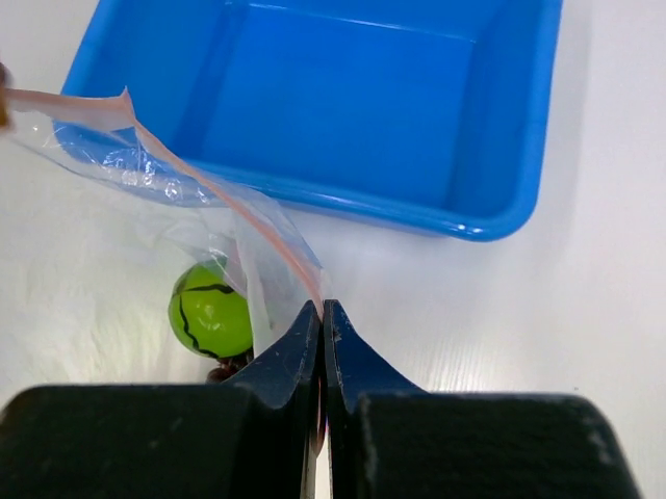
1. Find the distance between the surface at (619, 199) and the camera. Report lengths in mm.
424
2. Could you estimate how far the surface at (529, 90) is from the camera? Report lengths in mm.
325
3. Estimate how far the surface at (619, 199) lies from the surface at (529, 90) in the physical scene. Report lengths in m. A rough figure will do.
0.19
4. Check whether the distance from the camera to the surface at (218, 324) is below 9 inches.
nope
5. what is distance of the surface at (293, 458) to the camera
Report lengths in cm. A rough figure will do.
6
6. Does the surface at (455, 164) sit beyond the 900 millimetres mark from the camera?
nope
